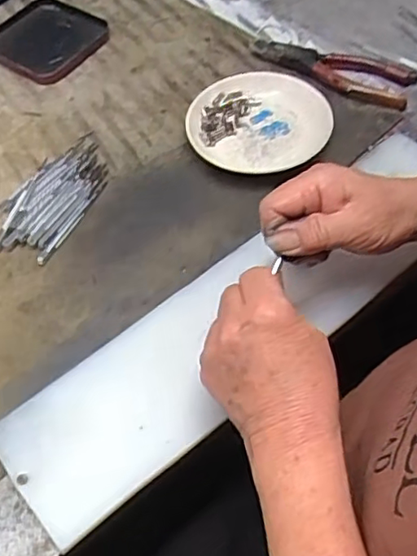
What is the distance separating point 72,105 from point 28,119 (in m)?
0.042

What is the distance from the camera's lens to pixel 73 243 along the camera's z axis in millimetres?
472

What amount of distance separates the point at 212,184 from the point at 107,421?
0.696 ft

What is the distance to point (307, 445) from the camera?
0.306m

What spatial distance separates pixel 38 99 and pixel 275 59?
0.218m

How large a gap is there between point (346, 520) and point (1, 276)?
303 mm

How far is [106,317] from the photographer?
17.26 inches

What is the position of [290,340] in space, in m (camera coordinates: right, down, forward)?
(0.042, 0.033, 0.318)

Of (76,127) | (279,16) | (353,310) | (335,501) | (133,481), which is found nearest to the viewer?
(335,501)

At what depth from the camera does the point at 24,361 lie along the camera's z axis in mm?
414

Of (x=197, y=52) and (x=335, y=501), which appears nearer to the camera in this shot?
(x=335, y=501)

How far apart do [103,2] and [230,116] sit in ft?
0.695

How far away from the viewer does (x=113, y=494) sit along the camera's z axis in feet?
1.190

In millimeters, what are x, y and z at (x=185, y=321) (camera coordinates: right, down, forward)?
(-16, 30, 425)

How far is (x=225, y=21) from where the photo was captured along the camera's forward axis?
611mm

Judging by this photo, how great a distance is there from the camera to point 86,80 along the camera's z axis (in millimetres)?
580

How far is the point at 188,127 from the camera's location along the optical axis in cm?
51.3

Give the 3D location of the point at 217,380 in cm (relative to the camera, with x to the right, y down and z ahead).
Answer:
(0.5, 5.8, 34.1)

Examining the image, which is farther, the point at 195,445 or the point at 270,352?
the point at 195,445

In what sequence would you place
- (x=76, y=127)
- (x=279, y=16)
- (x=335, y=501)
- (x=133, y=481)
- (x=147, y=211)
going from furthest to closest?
(x=279, y=16) > (x=76, y=127) > (x=147, y=211) > (x=133, y=481) > (x=335, y=501)

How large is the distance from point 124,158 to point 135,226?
0.245 feet

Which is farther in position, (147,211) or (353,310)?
(147,211)

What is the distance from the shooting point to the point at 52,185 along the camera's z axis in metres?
0.499
